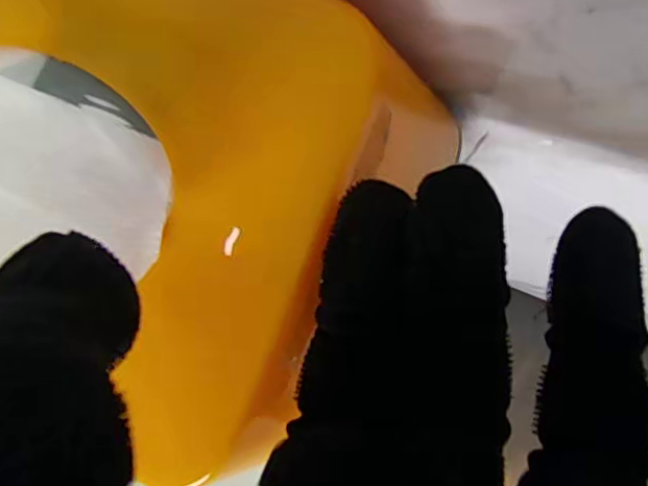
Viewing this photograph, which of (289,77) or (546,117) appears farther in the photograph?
(546,117)

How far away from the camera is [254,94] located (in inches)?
5.05

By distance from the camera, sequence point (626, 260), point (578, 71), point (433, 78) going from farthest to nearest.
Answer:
1. point (433, 78)
2. point (578, 71)
3. point (626, 260)

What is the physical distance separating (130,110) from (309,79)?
0.145 ft

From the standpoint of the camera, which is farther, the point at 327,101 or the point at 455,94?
the point at 455,94

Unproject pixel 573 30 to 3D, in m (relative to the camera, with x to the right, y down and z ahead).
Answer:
(0.049, -0.042, 0.107)

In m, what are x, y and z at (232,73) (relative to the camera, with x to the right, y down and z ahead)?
(-0.019, -0.037, 0.131)

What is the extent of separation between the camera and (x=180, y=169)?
135 mm

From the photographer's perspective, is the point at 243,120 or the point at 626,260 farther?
the point at 243,120

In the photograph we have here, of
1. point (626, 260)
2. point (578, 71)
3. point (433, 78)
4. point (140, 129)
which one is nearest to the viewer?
point (626, 260)

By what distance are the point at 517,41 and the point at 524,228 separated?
165 millimetres

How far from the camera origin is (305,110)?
0.12 m

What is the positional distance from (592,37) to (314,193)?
6.4cm

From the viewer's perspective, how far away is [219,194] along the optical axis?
0.428 feet

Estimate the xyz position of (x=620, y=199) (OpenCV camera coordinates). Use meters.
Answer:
(0.097, -0.015, 0.174)

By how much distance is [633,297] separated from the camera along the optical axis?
9.6 centimetres

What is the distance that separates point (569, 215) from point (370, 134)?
126mm

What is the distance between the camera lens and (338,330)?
9.9cm

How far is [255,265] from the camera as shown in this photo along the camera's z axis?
0.13 metres

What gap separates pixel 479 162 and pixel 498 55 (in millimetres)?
78

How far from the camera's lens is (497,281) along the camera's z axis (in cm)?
9.3

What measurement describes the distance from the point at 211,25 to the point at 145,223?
0.151 feet

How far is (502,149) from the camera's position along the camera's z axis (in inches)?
7.26
